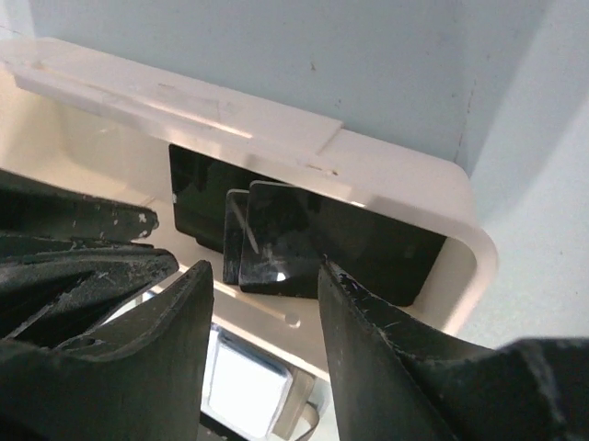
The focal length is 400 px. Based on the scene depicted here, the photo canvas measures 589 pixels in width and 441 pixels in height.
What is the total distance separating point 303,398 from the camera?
0.953 feet

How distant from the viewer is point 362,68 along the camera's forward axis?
0.547ft

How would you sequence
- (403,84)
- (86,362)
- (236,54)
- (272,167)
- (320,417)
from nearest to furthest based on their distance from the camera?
(86,362), (272,167), (403,84), (236,54), (320,417)

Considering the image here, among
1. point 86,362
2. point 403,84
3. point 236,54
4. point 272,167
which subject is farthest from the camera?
point 236,54

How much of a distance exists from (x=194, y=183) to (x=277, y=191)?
0.165ft

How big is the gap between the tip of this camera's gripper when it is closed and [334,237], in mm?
38

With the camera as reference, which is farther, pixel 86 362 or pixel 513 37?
pixel 513 37

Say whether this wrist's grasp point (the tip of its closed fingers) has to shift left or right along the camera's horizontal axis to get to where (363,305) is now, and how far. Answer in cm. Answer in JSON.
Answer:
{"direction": "right", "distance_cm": 2.8}

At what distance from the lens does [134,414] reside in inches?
2.39

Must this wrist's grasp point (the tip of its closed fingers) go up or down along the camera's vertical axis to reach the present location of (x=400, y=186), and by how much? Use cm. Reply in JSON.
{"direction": "up", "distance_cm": 2.9}

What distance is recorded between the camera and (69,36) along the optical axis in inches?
8.60

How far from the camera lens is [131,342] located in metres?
0.072

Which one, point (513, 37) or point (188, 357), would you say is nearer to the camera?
point (188, 357)

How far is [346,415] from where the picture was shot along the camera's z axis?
95 mm

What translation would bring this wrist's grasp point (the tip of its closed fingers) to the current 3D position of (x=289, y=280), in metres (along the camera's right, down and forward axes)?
(0.009, 0.010, 0.037)

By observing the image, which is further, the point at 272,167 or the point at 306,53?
the point at 306,53

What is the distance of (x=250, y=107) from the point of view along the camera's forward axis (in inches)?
6.94

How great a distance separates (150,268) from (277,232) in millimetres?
55

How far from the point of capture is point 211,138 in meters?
0.140

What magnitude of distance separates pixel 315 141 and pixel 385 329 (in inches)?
3.54

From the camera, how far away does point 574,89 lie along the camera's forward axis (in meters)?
0.143

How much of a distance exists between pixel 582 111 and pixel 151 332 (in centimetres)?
15.9

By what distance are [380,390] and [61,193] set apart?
5.72 inches

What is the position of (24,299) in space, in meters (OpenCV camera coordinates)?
(-0.095, 0.028, 0.131)

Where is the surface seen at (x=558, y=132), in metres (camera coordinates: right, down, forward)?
(0.097, -0.032, 0.152)

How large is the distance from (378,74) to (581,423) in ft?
0.506

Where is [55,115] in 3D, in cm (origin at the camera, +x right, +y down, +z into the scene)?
(-16.0, -7.1, 25.3)
